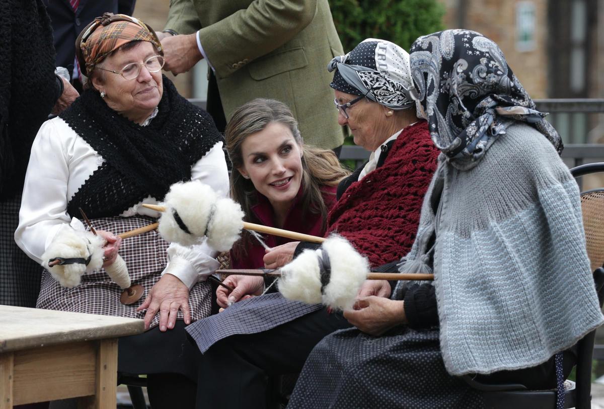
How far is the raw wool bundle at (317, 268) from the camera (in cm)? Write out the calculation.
Opposite edges: (279, 270), (369, 270)
Actual size ≈ 22.1 cm
Apparent size = 369 − 279 = 90 px
Focal length ≈ 1790 px
Depth = focal length × actual size ÷ apparent size = 1790 × 22.1 ÷ 90 = 439.5 cm
